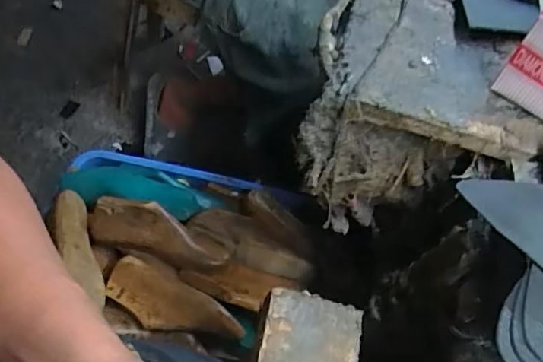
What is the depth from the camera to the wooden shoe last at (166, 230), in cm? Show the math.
Edge pixels: (89, 212), (229, 255)
Physical size parallel to the image plane ≈ 22.7 cm
Size in pixels = sqrt((229 - 89)^2 + (255 - 212)^2) = 146 px
Focal length ≈ 510 px
Distance = focal length * physical size / size in pixels = 510 * 22.7 / 146 = 79.3 cm
